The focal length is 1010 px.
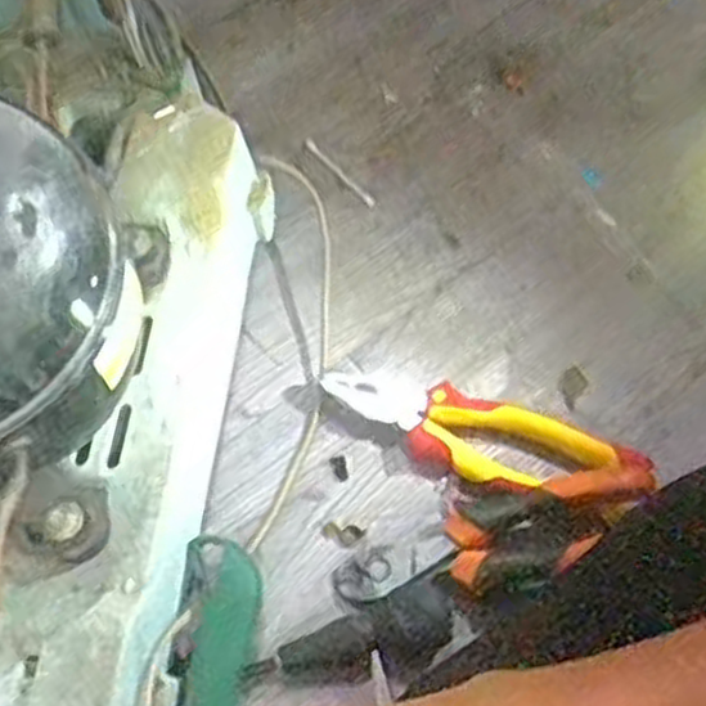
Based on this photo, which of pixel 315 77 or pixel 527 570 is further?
pixel 315 77

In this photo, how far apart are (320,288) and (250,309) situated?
0.049 m

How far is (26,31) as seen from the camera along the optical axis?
547mm

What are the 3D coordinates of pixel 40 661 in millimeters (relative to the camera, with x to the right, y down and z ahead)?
(-150, 148, 491)

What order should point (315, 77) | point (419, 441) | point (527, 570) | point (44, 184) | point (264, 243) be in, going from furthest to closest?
point (315, 77)
point (264, 243)
point (419, 441)
point (527, 570)
point (44, 184)

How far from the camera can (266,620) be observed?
0.572 metres

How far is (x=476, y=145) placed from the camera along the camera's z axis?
690mm

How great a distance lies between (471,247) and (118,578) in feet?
1.029

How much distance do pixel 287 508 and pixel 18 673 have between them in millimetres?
177

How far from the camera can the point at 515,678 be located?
13.06 inches

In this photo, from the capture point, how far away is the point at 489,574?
0.552 m

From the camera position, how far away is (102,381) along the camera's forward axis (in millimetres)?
472

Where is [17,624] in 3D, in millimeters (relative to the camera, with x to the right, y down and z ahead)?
(-166, 134, 504)

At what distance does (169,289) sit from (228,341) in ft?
0.198

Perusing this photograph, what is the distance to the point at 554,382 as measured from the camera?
2.060 ft

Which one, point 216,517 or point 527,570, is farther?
point 216,517

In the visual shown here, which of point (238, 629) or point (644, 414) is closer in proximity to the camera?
point (238, 629)

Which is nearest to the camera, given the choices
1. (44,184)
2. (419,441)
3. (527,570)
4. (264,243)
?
(44,184)

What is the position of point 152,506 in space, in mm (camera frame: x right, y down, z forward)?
(-105, 80, 532)

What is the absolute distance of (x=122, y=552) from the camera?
0.518 meters

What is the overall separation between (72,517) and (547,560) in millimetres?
246

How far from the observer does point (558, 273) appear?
652 millimetres

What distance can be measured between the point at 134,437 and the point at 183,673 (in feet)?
0.432
